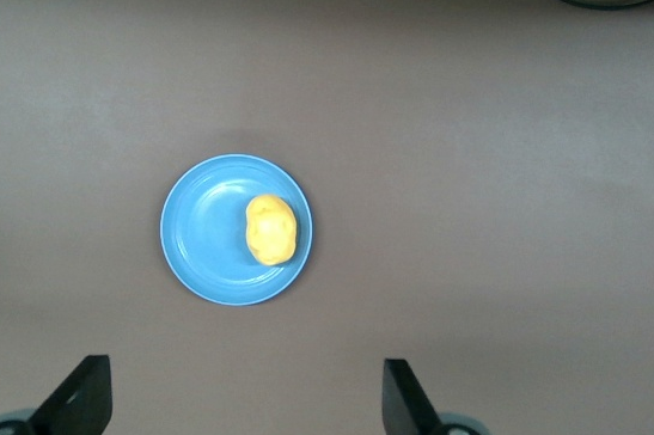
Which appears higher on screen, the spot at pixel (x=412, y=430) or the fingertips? The fingertips.
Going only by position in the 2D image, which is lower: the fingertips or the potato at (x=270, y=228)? The fingertips.
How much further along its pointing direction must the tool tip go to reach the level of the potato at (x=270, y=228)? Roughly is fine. 15 inches.
